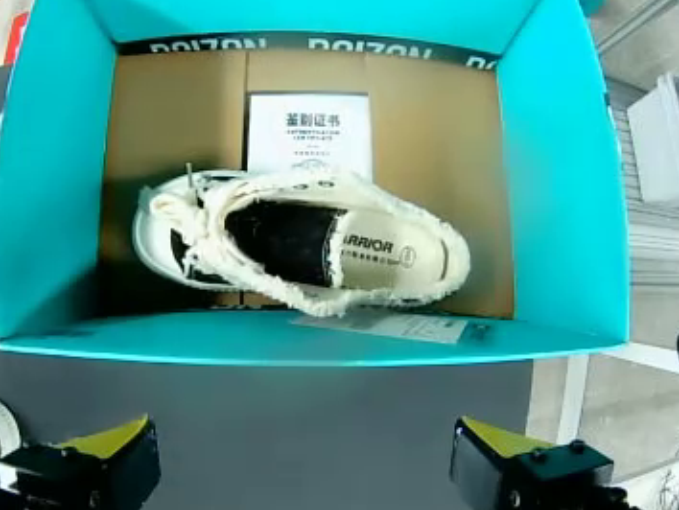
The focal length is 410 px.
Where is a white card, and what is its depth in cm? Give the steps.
Location: (292, 127)
Opposite edges: (248, 134), (371, 137)
Span in pixels = √((371 - 248)² + (137 - 134)²) = 123 px
True span ≈ 11.1 cm
Distance from the camera = focal length · true span / span in pixels = 410 · 11.1 / 123 = 37.0 cm
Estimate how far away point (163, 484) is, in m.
0.349
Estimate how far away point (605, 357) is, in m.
1.078
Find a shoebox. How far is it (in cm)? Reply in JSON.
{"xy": [484, 87], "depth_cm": 33.9}
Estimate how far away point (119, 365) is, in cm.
34.7
